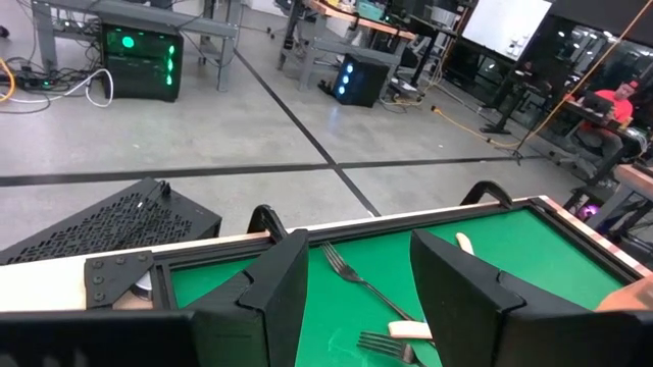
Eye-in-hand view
Input: Range to the spot at <18, 168>? (in cm) No need to be exact. Don't use digits.
Output: one hundred forty-three centimetres
Input: Please report the distance between the lens and the spot at <161, 36>. (in cm) No need to be exact. Don't use digits.
Output: two hundred six centimetres
Input: Quick one: depth of the spot at <433, 47>? (in cm) No need to be exact. Don't use digits.
Output: three hundred sixty-eight centimetres
Input: Compute the norm of the vector from the spot at <128, 197> to the spot at <284, 305>. (in cm) No need to be exact. Don't use digits.
Output: eighty-two centimetres
Input: From where this photo was taken, how far away is the spot at <568, 163>? (in cm) No need to be exact. Don't use digits.
Output: three hundred seventy-four centimetres
Input: Find the distance between the spot at <263, 77> and the camera. (in cm) No need to be exact. Don't use digits.
Output: three hundred twenty-two centimetres
Input: The spot at <128, 197> and the spot at <284, 305>: which of them is farther from the lens?
Output: the spot at <128, 197>
Input: What's the as-the-crow-flies distance from the spot at <433, 47> to the spot at <161, 36>? (in cm) No need to be exact. Don't use digits.
Output: two hundred eighty-one centimetres
